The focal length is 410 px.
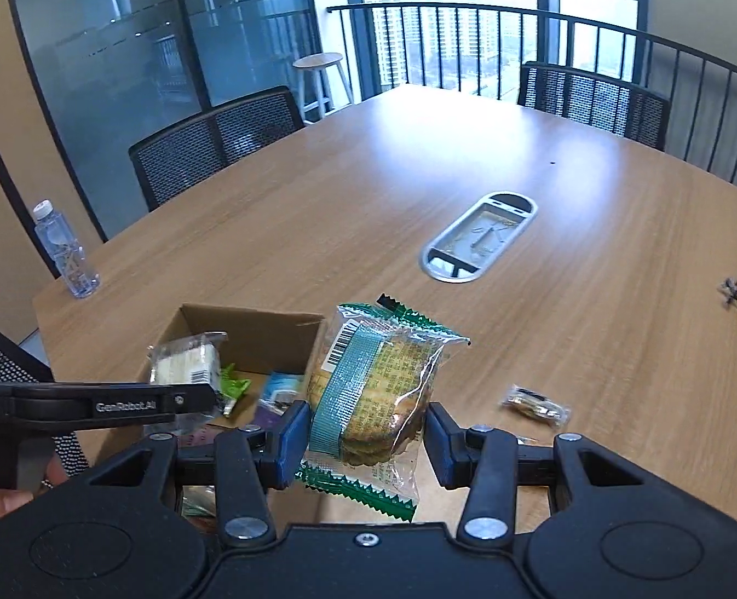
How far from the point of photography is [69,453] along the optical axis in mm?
568

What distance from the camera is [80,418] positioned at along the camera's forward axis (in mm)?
141

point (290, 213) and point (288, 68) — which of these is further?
point (288, 68)

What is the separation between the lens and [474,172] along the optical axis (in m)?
0.717

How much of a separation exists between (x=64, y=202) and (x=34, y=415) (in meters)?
2.030

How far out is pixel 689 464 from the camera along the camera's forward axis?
11.49 inches

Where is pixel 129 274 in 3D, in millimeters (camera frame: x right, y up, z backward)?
(-409, 46, -616)

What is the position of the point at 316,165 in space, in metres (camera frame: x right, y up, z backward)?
(-0.105, 0.274, -0.804)

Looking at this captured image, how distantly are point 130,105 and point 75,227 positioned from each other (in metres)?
0.670

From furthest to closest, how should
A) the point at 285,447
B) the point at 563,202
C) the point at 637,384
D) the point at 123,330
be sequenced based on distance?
1. the point at 563,202
2. the point at 123,330
3. the point at 637,384
4. the point at 285,447

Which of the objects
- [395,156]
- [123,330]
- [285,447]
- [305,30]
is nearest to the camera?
[285,447]

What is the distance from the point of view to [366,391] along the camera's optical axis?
0.132 meters

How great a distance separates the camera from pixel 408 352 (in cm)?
14.0

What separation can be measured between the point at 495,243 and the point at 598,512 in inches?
21.24

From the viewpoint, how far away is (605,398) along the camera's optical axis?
367mm

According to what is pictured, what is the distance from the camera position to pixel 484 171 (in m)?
0.716

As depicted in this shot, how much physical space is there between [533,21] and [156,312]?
1940 millimetres

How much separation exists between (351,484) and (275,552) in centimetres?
8.0

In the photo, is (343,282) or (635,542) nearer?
(635,542)

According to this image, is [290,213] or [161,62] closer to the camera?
[290,213]

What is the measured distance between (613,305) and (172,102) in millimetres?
2176

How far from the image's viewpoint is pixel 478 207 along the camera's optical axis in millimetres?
630

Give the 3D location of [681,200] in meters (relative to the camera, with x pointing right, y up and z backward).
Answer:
(0.610, 0.199, -0.610)
